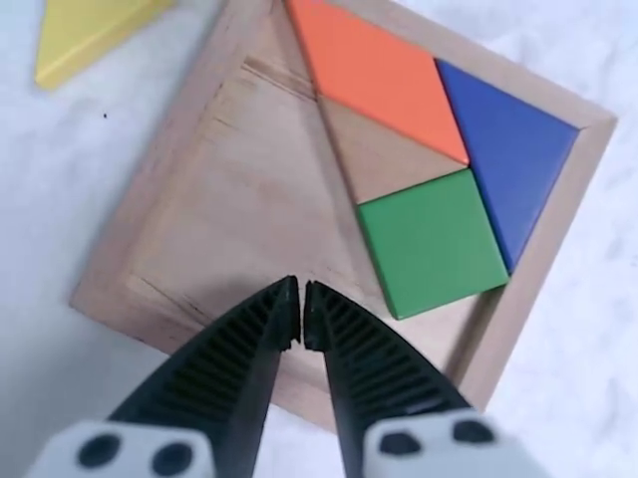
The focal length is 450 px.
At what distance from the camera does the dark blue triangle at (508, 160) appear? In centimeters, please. 13.2
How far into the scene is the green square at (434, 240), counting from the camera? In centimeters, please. 13.0
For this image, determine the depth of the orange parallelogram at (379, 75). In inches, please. 5.3
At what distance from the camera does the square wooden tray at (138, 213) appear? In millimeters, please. 135
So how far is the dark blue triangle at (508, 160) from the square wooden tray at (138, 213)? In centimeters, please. 11.0
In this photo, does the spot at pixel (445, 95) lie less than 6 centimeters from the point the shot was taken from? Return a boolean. false
